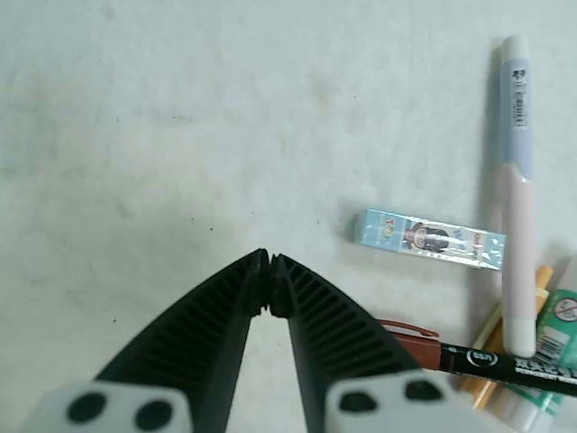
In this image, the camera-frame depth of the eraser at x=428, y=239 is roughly 170 mm.
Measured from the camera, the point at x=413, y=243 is 170 mm away.
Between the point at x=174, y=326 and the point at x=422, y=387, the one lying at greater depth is the point at x=174, y=326.
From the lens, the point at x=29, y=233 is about 176 mm away.
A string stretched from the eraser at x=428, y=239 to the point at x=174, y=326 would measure 113 mm.
